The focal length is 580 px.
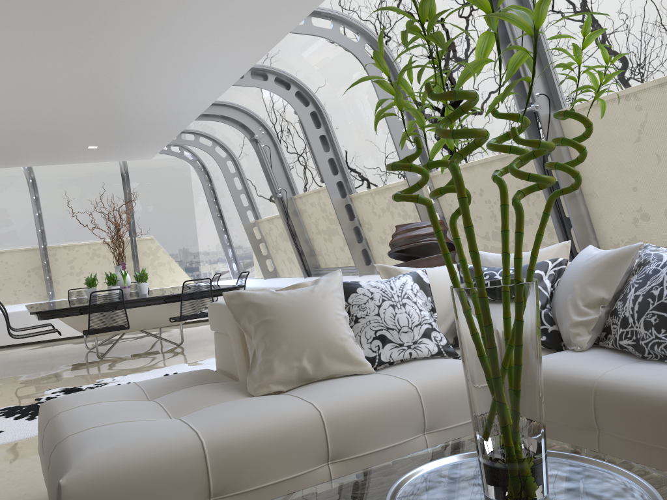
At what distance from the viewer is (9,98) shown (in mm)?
5689

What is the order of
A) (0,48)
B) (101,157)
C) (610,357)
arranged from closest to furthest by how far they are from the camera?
(610,357) < (0,48) < (101,157)

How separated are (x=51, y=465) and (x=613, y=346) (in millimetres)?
2288

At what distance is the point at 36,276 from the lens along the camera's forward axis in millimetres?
10540

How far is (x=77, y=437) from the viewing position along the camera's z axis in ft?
6.93

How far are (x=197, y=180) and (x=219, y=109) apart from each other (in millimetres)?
3311

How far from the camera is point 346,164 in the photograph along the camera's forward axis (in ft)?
22.9

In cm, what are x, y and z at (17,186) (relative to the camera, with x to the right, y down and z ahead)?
(-555, -111, 1013)

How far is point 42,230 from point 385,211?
22.9ft

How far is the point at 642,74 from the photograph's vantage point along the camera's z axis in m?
3.75

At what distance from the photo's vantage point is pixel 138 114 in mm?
6767

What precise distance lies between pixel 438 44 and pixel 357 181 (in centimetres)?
577

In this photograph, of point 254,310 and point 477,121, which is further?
point 477,121

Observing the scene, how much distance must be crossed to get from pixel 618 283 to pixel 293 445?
1607mm

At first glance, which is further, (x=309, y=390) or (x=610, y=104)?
(x=610, y=104)

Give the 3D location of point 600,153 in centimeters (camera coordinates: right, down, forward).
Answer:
(191, -69, 413)

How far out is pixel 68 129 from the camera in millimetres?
7068

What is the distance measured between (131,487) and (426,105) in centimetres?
147

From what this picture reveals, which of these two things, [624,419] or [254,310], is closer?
[624,419]

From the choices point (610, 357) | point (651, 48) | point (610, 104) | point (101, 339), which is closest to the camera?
point (610, 357)

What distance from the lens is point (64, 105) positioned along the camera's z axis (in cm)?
611

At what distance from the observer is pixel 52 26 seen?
13.7ft

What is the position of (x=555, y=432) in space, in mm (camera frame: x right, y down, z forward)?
(917, 754, 2383)
